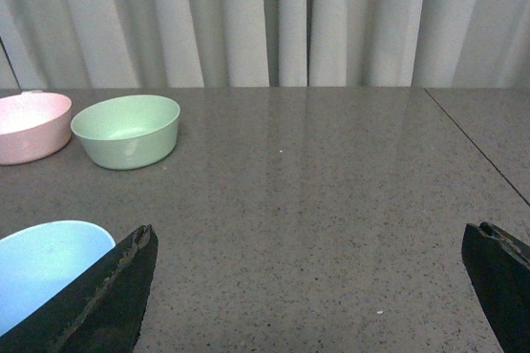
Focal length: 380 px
What's the along-axis gap between the gripper tips and the light-blue tapered plastic cup @ (10, 279)? Approx. 7.0 cm.
Is the target, the light-blue tapered plastic cup @ (10, 279), left or right of where the fingers are? Left.
